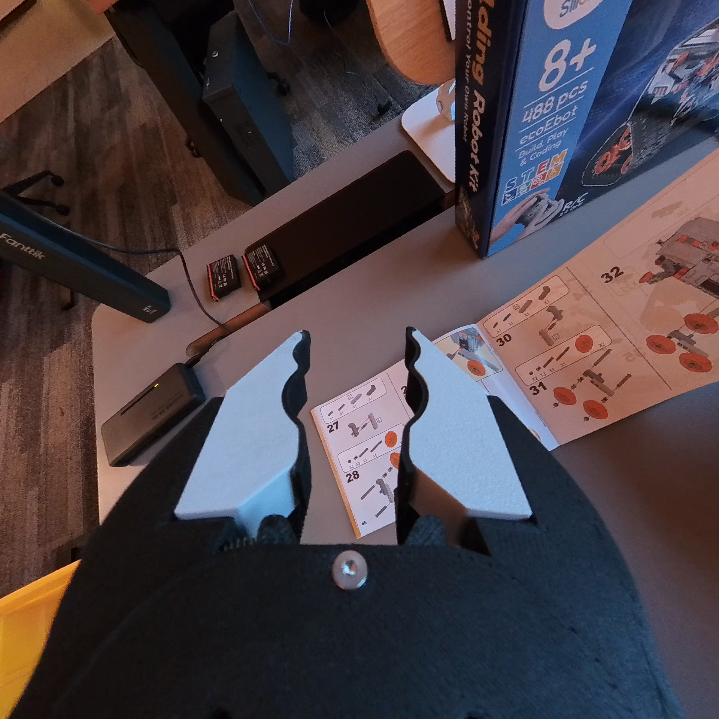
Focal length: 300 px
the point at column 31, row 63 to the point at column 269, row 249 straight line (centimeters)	548
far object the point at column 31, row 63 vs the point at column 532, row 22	point at column 31, row 63
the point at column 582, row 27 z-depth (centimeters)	15
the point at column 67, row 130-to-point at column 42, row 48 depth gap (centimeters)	85
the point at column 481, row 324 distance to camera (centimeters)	29
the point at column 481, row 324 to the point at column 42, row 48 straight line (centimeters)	585
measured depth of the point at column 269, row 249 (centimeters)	39
